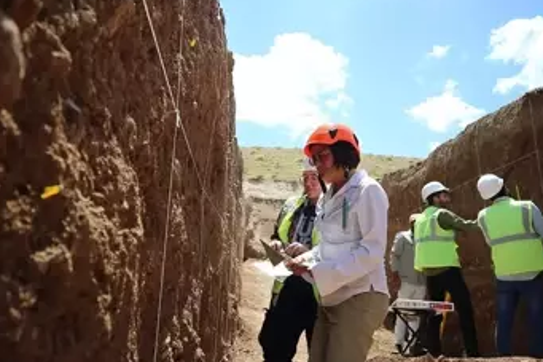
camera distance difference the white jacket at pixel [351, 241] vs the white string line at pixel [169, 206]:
0.6 meters
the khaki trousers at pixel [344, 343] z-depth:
3.5 meters
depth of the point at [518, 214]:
5.4 meters
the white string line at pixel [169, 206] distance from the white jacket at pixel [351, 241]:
1.0 meters
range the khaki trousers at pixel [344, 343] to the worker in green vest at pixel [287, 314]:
0.7 meters
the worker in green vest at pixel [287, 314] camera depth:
4.1 meters
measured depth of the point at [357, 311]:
3.5 meters
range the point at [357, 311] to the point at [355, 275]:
0.2 meters
